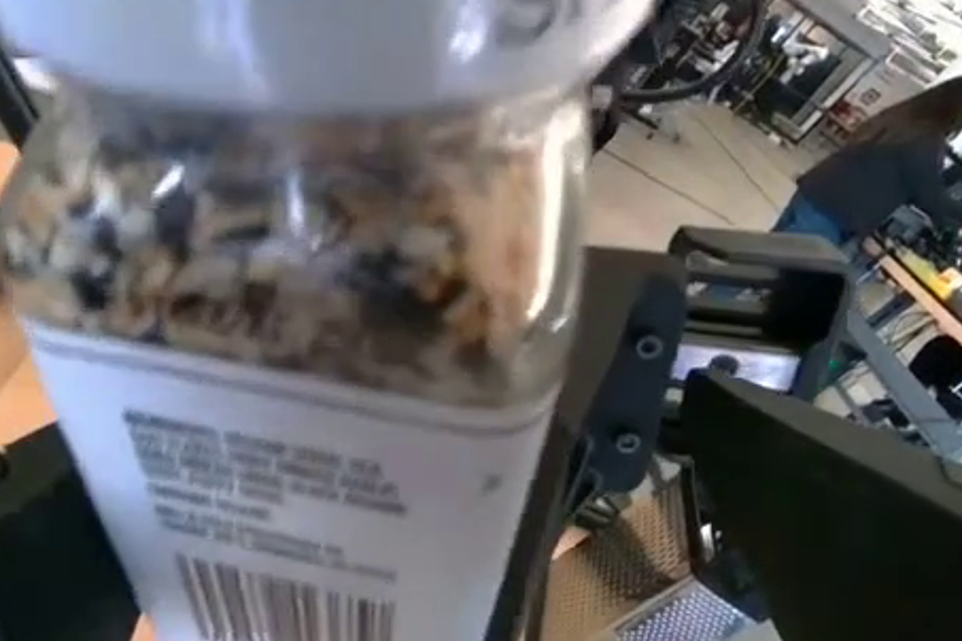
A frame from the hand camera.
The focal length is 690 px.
the white lid lateral displacement ... Left by 0.6 in
the white-lidded jar located at (x=287, y=234) left-right relation to gripper ... Left
